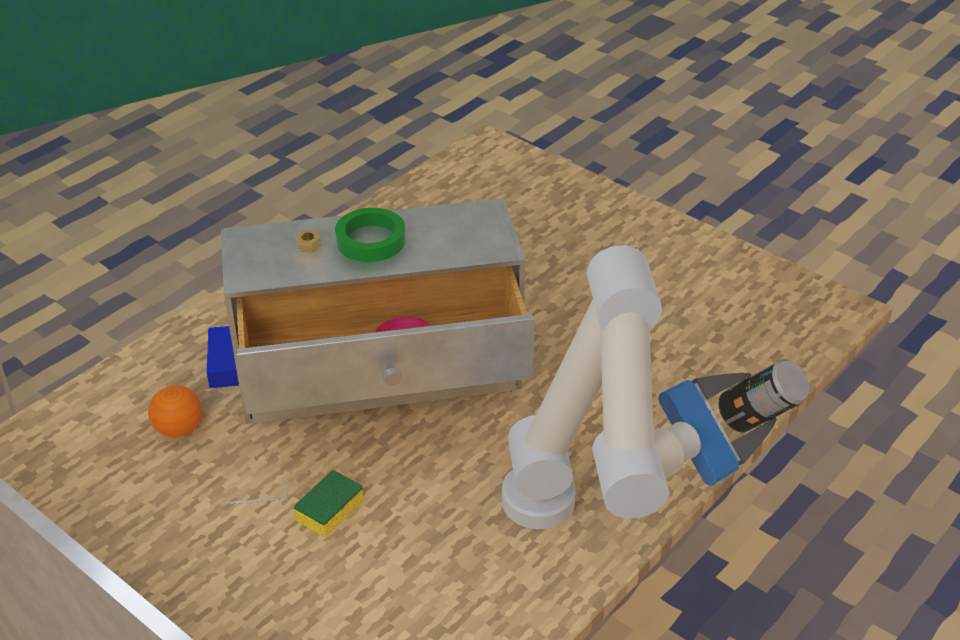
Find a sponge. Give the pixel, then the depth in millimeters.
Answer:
[328, 503], 1851 millimeters

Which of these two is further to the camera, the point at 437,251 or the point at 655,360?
the point at 655,360

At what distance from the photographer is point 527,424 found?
182.8cm

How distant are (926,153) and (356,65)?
6.197ft

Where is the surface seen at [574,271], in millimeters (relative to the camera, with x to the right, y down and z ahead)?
(170, -87, 2315)

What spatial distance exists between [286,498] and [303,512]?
0.069 metres

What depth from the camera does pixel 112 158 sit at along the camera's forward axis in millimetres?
3977

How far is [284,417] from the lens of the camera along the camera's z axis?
201.1 centimetres

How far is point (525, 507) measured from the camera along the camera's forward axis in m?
1.841

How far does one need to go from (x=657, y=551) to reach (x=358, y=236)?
0.643m

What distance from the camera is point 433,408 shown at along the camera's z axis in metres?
2.046

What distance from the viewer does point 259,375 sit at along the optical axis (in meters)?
1.799

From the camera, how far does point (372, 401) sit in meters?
2.023

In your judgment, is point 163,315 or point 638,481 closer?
point 638,481

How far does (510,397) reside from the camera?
2.065 meters

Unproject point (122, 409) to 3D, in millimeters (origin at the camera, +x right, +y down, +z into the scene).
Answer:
(-568, 142, 2047)

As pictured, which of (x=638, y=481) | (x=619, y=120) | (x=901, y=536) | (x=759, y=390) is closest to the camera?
(x=638, y=481)

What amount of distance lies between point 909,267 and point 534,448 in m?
2.102
